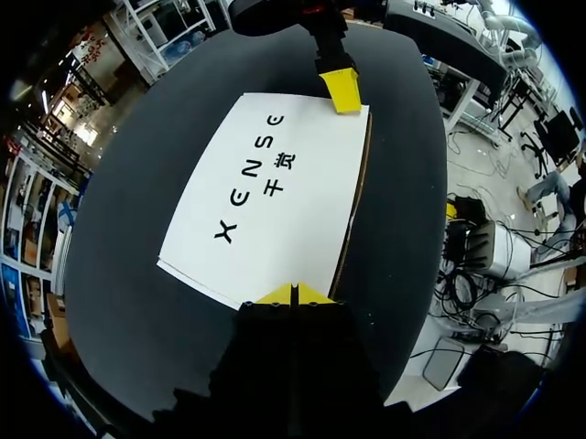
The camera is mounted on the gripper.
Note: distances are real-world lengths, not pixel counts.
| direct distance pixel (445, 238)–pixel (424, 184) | 84.3 centimetres |
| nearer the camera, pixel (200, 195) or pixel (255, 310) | pixel (255, 310) |
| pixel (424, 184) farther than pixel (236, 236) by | 3.3 centimetres |
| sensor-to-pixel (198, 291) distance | 16.1 centimetres |
